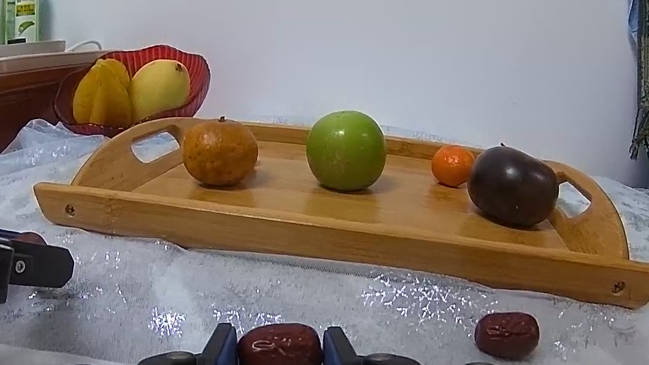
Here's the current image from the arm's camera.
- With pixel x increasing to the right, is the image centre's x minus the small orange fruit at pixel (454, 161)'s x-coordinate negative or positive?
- Negative.
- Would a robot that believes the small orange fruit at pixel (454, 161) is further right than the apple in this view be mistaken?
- No.
